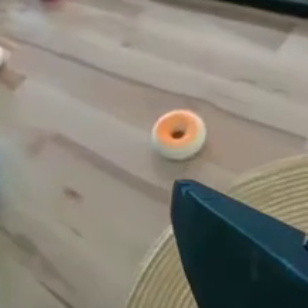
[request] Which is at a greater distance from the camera, point x=12, y=38 or point x=225, y=235? Format: JSON
[reply] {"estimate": "point x=12, y=38"}
[request] camera to point x=242, y=221 distance pls
(in millimetres) Format: JSON
[reply] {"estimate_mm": 89}
[request] What's the distance to point x=137, y=238 from the camera position? (in millimetres) Format: JSON
[reply] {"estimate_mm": 408}
[request] Between point x=225, y=235 and point x=242, y=221, how far is it? (in millimetres) Format: JSON
[reply] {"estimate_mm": 4}
[request] does point x=240, y=109 exceed 300 mm in distance from the camera
Format: JSON
[reply] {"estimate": true}
[request] Is point x=13, y=24 nearer to the camera than point x=117, y=222, or the other way round? Format: JSON
[reply] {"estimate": "point x=117, y=222"}
[request] How far off is point x=240, y=109 from point x=13, y=24? (in millimetres) Format: JSON
[reply] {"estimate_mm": 352}
